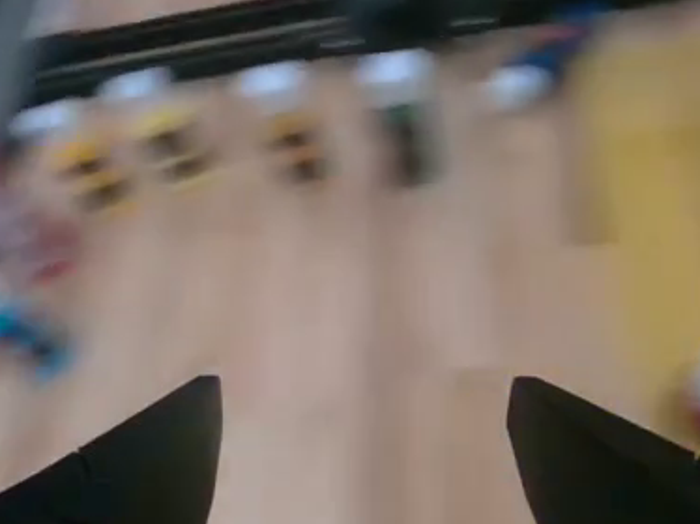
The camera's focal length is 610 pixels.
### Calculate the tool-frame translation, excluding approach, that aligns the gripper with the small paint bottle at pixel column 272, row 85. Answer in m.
0.044 left, 0.047 up

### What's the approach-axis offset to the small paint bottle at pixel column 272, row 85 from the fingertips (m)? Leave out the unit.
0.305

